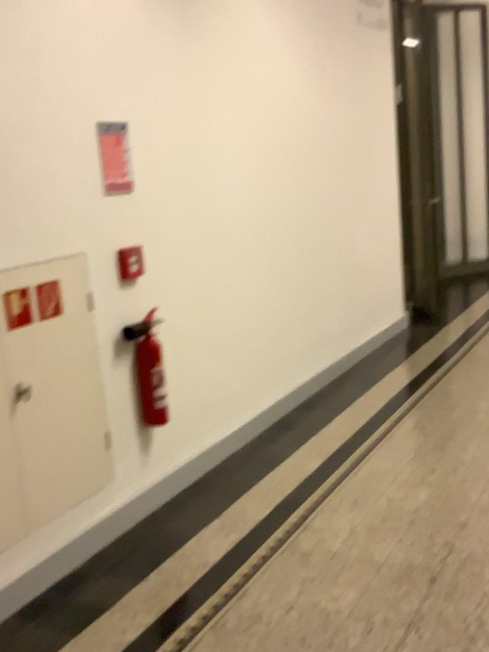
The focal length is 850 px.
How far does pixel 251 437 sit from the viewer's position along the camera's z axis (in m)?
4.69

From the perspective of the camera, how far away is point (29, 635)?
2.84 meters

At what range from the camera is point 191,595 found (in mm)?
2983

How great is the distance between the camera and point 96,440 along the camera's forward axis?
11.7 ft

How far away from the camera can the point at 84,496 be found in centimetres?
349

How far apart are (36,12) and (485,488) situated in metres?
2.68

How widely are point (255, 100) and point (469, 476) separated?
2.36 m

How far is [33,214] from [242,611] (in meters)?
1.62

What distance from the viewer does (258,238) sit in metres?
4.85

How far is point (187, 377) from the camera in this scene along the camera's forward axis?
14.0ft

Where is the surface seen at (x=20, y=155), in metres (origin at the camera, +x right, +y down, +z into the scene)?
(-0.83, -0.63, 3.13)

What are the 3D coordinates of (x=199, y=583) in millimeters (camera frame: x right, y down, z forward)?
(-162, 927, 3068)

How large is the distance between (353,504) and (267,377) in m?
1.38

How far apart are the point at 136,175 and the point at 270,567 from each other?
5.88 feet

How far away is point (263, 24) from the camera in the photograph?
4.86 metres

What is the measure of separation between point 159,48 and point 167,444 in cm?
187

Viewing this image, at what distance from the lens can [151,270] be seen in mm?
3943

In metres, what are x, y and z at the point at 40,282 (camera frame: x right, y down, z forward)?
(-0.77, -0.17, 3.22)
